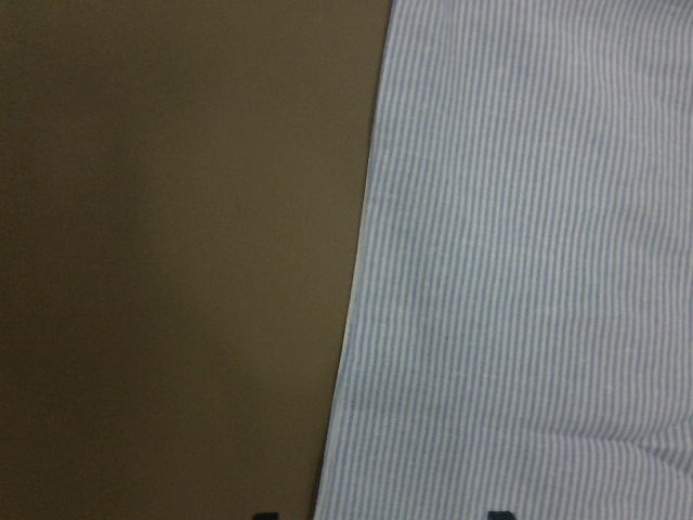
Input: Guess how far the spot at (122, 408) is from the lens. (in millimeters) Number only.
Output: 160
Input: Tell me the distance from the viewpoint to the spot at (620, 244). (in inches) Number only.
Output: 6.8
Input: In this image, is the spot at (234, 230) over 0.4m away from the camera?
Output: no
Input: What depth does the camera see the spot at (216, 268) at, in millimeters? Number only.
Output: 166
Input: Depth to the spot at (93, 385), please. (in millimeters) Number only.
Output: 160
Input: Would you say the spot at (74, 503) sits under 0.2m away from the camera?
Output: yes
